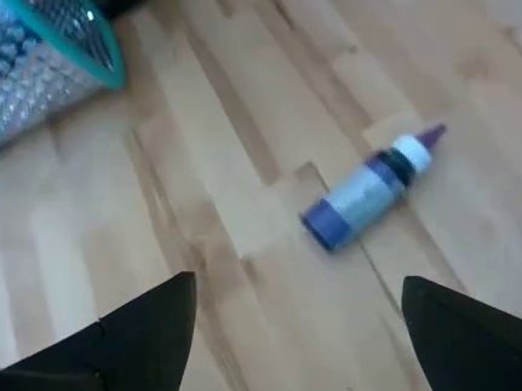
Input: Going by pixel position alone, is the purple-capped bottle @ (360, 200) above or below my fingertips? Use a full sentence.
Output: In the image, the purple-capped bottle @ (360, 200) is above the fingertips.
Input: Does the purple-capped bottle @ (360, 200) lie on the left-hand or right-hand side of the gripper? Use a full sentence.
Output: Compared with the jaws, the purple-capped bottle @ (360, 200) is off to the right.
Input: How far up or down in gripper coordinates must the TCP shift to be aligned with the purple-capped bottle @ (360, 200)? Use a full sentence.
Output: In the gripper frame, the vertical correction needed to align with the purple-capped bottle @ (360, 200) is 2.1 centimetres down.
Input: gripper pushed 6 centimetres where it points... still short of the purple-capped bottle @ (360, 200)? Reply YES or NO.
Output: YES
